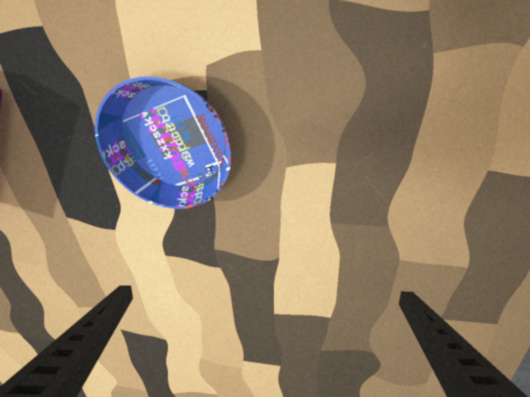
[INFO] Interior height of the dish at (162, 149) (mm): 22 mm
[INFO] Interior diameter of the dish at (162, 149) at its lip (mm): 105 mm
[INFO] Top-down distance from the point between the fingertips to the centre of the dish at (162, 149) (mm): 105 mm
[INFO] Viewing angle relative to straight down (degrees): 32°
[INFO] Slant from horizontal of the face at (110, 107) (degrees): 69°
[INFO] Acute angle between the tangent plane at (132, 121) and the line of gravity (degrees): 90°
